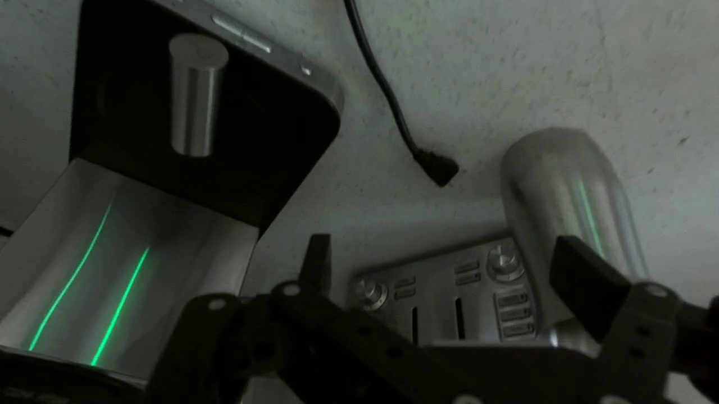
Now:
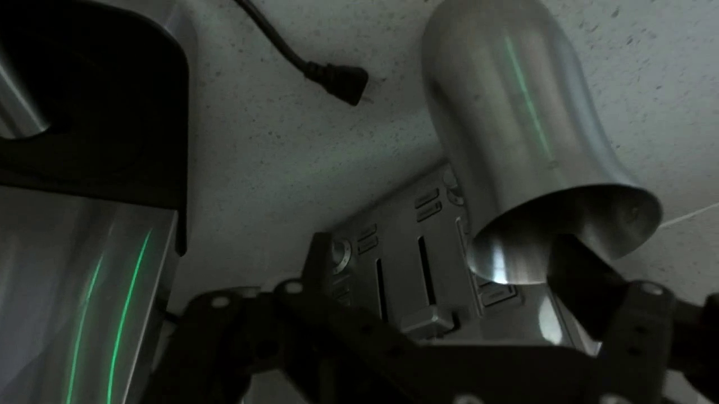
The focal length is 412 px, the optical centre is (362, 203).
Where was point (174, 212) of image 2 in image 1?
[256, 229]
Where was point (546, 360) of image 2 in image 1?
on the gripper
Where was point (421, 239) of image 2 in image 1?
[458, 300]
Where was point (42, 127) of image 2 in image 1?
[207, 152]
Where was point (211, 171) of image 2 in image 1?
[292, 202]
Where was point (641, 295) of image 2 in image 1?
on the gripper
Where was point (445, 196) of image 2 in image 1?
[484, 269]
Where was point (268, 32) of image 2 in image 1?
[400, 122]
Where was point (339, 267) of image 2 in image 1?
[374, 305]
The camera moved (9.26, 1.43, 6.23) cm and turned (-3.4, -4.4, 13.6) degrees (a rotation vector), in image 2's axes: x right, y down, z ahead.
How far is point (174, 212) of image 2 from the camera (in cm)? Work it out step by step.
Same point in image 1: (256, 229)
Lens distortion: small
Without the rotation = (256, 229) rotated by (3.4, 4.4, -13.6) degrees = (295, 225)
Disparity in x = 295 - 174 = 121 px
Pixels from centre = 295 - 362 = -67 px
Depth = (focal length · move right - pixels from centre · move ahead) / disparity = (412 · 9.26 - (-67) · 6.23) / 121 = (3815.12 - (-417.41)) / 121 = 4232.53 / 121 = 35.0 cm
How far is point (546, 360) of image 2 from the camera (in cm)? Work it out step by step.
Same point in image 1: it moves with the camera, so can't triangulate
Estimated depth ≈ 9.0 cm
